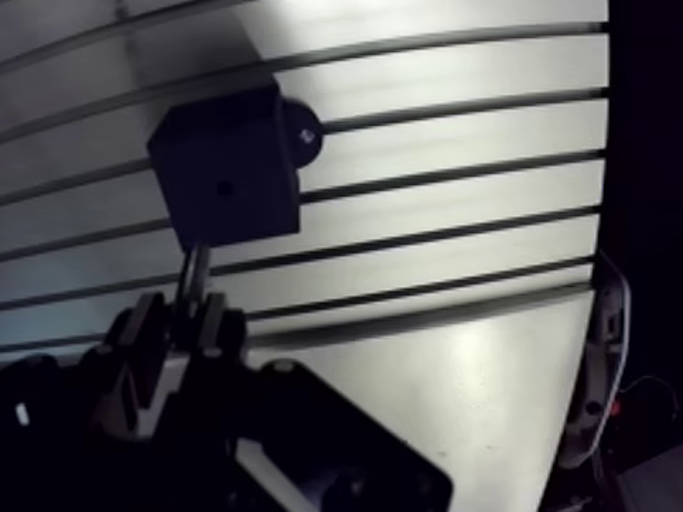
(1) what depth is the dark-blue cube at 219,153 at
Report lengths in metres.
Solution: ~0.296 m.
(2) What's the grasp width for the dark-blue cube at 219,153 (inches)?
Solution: ~2.9 in.
